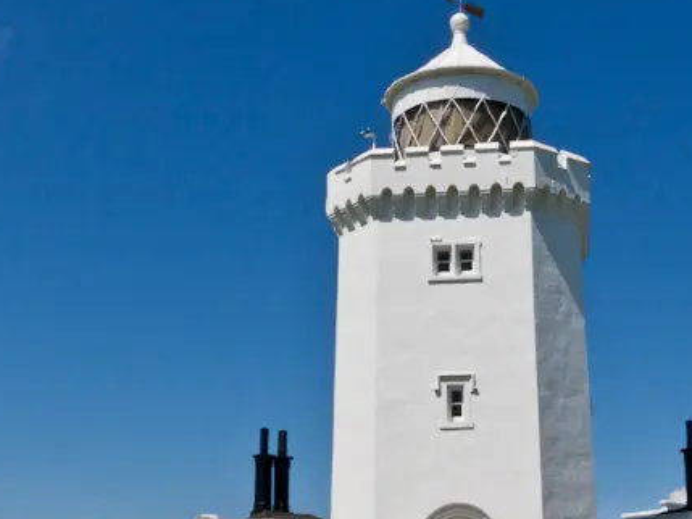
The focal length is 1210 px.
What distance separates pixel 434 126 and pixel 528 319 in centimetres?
648

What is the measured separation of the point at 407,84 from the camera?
35.3 m

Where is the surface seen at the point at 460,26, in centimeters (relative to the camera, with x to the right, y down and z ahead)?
(347, -700, 3661)

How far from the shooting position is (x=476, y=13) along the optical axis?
3725cm

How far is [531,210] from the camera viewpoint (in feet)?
107

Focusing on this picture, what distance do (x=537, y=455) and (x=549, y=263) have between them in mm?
5371

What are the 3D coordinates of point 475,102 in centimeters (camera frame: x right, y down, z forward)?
(367, -445, 3430)

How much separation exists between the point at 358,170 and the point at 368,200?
1043mm

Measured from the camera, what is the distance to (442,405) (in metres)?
31.2

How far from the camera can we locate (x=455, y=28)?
120ft

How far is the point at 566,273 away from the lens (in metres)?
32.7

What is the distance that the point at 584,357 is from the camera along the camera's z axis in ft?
106

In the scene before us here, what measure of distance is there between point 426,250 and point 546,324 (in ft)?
12.5

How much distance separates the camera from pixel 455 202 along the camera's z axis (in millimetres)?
32799

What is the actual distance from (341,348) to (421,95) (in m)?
7.67

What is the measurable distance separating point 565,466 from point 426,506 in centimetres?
375

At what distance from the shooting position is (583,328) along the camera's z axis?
32.6m

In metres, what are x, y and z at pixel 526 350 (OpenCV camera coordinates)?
(4.73, 2.38, 31.24)
